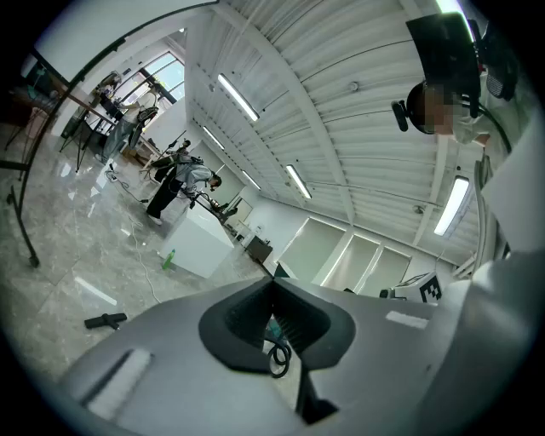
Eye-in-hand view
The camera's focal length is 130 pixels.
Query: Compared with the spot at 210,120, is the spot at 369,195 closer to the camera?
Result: yes
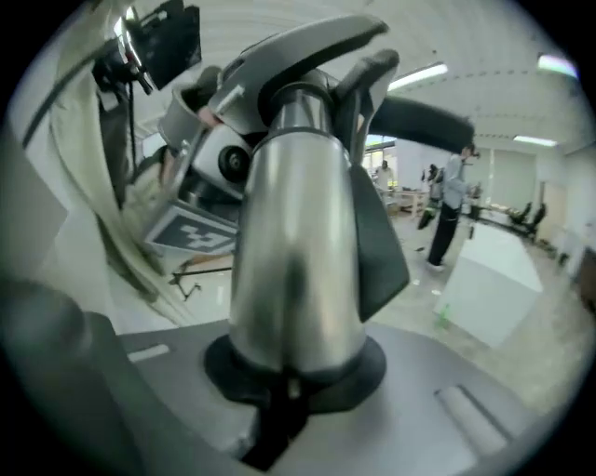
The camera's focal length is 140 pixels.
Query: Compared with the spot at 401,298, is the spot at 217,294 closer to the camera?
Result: no
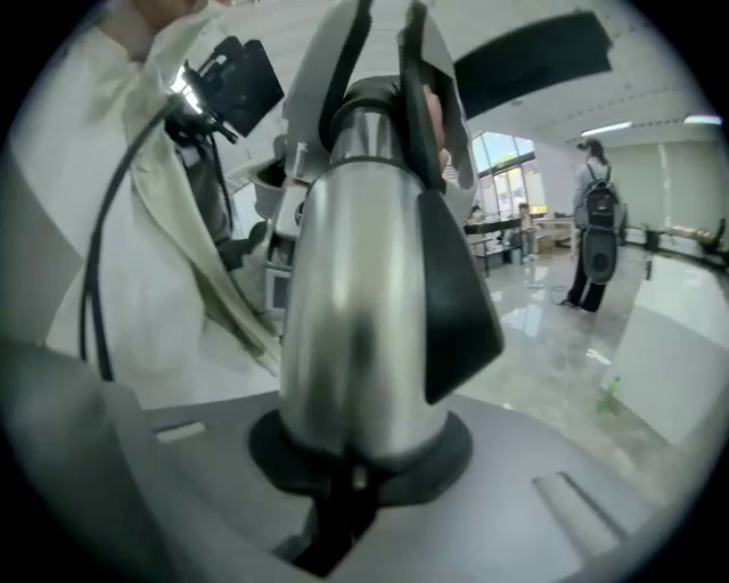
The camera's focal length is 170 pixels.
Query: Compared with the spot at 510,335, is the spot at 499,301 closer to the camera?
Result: no
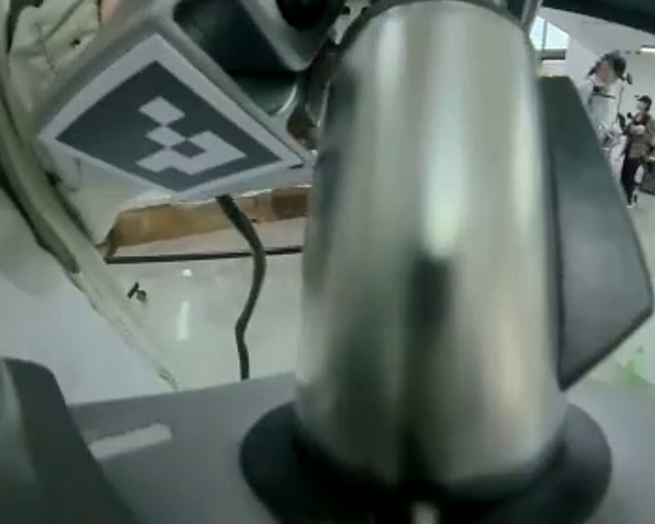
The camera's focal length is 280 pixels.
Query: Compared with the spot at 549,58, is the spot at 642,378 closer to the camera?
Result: yes
